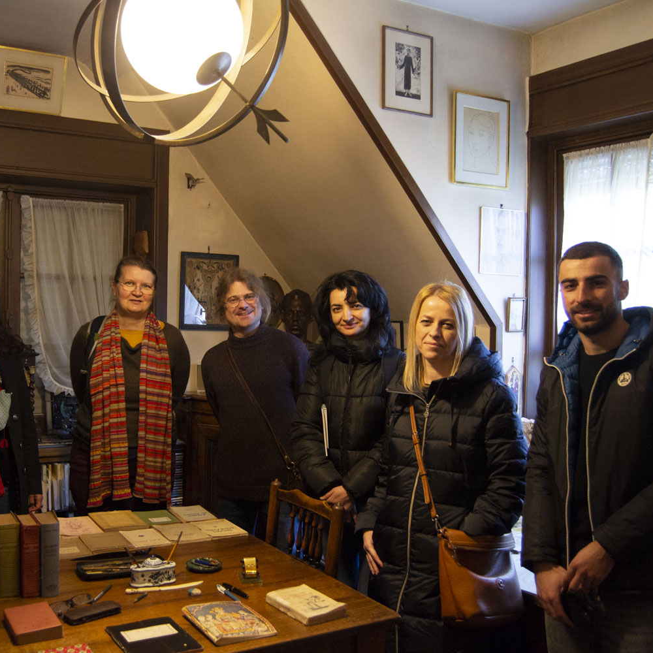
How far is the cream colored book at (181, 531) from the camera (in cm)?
215.6
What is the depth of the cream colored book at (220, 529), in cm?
221.1
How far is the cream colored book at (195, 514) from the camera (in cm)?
240.6
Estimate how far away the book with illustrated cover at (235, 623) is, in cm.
148.7
